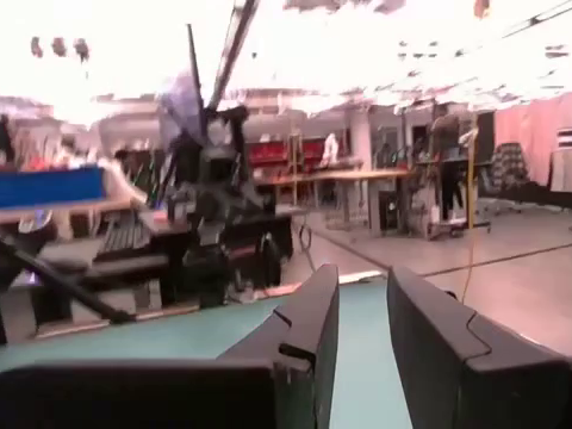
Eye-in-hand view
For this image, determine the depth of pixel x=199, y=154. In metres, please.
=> 0.63 meters
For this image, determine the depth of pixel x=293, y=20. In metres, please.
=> 4.17 meters
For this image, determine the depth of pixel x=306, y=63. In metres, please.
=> 4.36 meters
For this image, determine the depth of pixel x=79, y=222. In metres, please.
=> 1.85 meters
